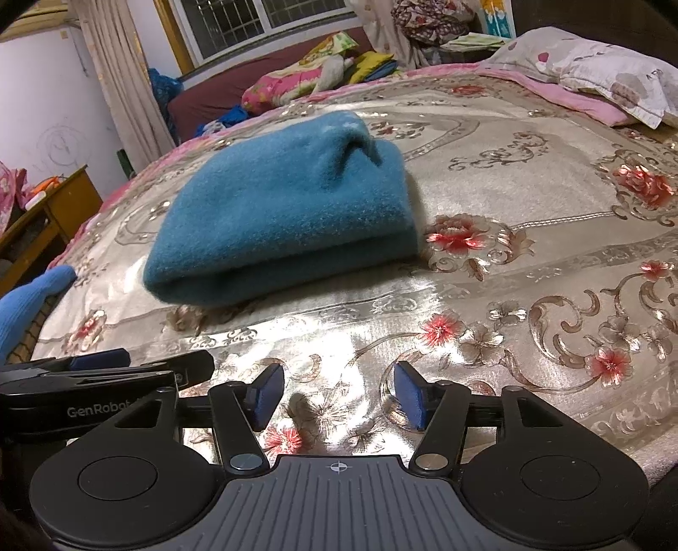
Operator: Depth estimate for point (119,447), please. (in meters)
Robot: 0.051
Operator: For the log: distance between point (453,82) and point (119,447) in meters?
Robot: 0.993
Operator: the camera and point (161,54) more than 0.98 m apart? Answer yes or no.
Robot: Yes
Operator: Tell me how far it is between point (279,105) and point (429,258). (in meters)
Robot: 1.763
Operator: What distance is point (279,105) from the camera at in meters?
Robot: 1.572
